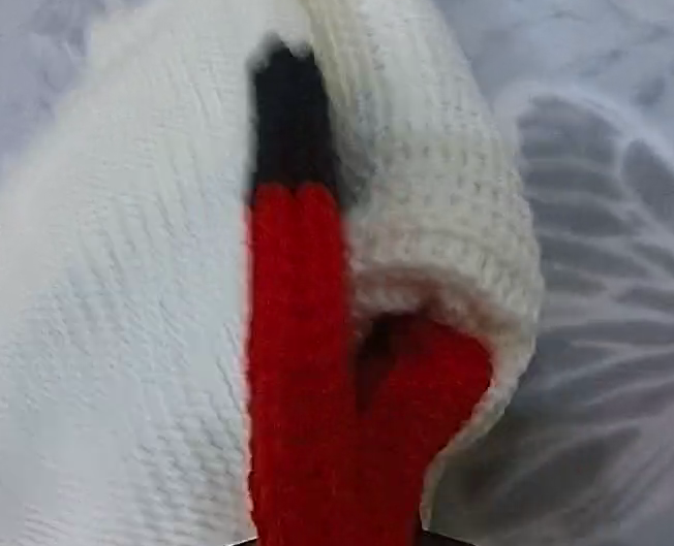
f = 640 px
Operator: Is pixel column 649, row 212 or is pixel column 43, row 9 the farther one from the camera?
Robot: Pixel column 43, row 9
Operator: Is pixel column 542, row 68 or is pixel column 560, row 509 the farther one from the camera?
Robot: Pixel column 542, row 68
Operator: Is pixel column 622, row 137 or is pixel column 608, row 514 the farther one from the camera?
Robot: Pixel column 622, row 137
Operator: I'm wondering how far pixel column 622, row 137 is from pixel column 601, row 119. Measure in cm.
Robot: About 0.8 centimeters
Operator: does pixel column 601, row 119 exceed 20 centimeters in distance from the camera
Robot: No
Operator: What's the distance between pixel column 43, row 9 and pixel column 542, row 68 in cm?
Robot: About 36.7 centimeters
